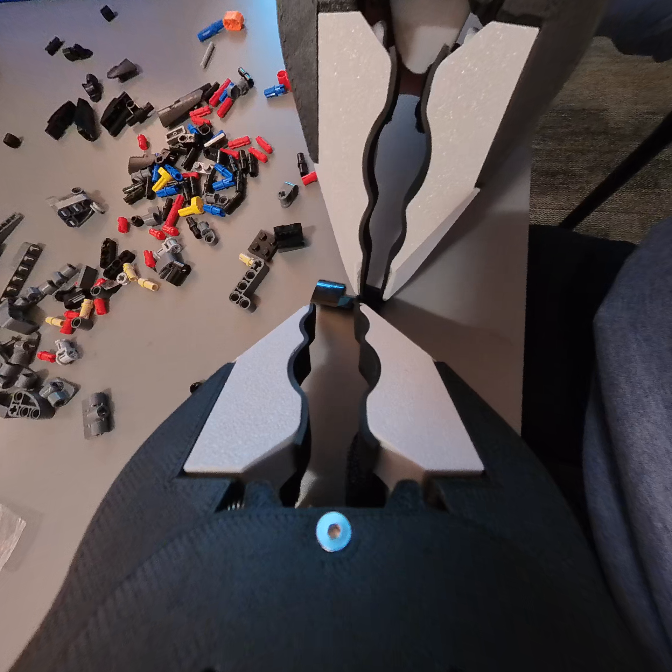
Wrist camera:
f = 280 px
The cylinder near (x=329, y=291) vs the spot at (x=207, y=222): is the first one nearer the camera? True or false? True.
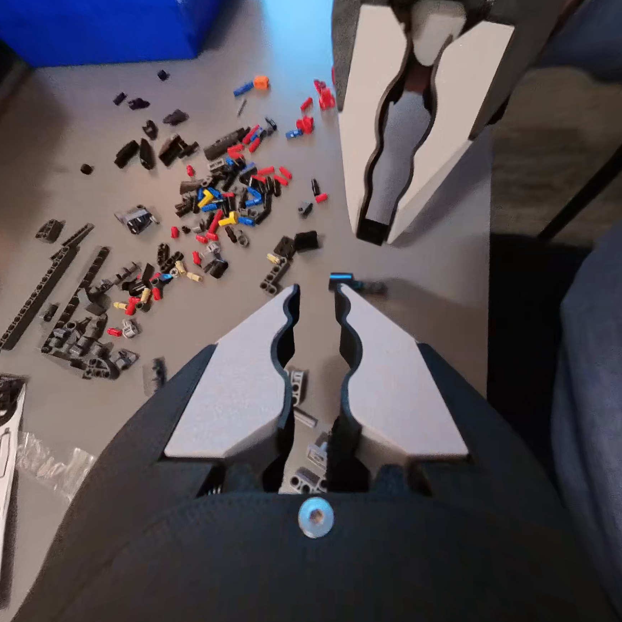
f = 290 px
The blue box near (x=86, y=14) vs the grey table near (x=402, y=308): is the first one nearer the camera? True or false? False.
